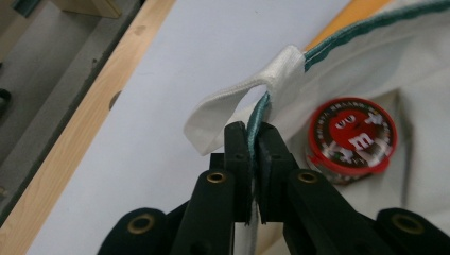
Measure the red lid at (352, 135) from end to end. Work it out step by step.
Physical size ≈ 6.4 cm
Opposite edges: (352, 98), (352, 174)
Size in the image = 174 - 98 = 76 px
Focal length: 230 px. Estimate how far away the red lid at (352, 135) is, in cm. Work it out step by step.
Distance = focal length * physical size / size in the image = 230 * 6.4 / 76 = 19.4 cm
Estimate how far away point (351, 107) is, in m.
0.191
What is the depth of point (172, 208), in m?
0.275
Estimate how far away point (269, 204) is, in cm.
8.1
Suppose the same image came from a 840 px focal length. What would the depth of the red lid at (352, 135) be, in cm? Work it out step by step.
Distance = focal length * physical size / size in the image = 840 * 6.4 / 76 = 70.7 cm
